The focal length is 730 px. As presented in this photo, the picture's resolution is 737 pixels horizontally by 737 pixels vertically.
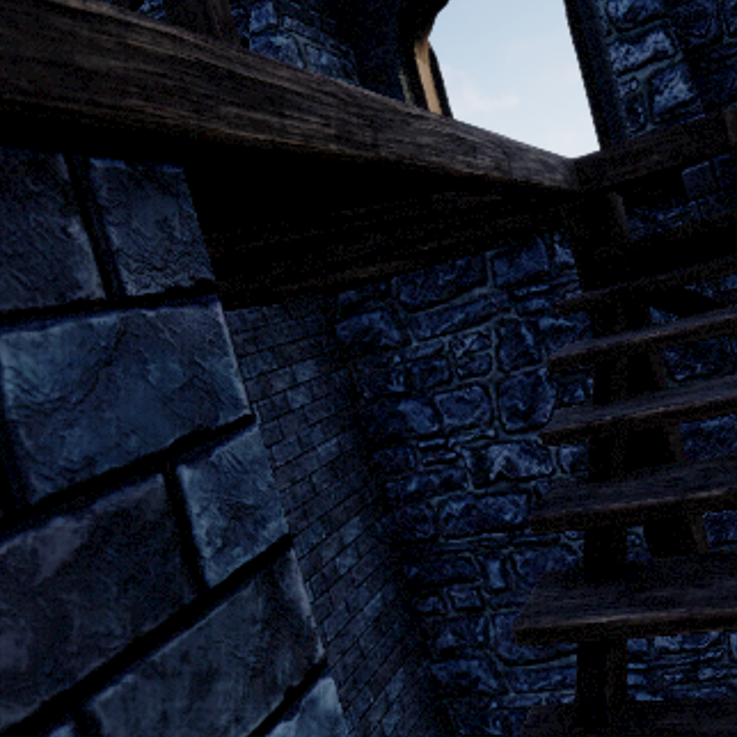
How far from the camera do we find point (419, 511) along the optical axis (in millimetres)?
7186

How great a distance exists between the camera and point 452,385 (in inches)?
266

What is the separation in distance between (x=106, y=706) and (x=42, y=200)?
1.77 ft

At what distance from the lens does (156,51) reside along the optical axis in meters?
0.94

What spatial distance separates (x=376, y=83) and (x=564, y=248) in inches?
128

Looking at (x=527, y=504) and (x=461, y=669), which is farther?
(x=461, y=669)

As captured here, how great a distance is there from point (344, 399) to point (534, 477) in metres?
1.94

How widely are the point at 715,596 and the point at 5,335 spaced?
1711mm

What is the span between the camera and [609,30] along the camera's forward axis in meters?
5.33

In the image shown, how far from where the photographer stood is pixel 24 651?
2.46 ft

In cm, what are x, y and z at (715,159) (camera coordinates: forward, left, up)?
(373, -191, 115)

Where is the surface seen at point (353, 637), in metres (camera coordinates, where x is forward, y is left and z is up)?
(6.49, 0.07, -2.30)

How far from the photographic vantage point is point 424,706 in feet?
23.7

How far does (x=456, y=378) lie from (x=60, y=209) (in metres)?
5.98

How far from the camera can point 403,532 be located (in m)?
7.32

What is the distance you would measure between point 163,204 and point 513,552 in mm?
6309

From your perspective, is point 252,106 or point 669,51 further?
point 669,51

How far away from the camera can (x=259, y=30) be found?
22.3 feet

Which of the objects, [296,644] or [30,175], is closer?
[30,175]

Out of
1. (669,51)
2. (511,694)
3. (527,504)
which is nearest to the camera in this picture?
(669,51)

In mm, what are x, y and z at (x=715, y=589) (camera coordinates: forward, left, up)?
(1821, -913, -577)

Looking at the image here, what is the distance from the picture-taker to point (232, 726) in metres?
0.94

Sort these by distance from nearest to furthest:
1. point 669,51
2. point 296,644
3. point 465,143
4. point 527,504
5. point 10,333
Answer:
point 10,333 < point 296,644 < point 465,143 < point 669,51 < point 527,504
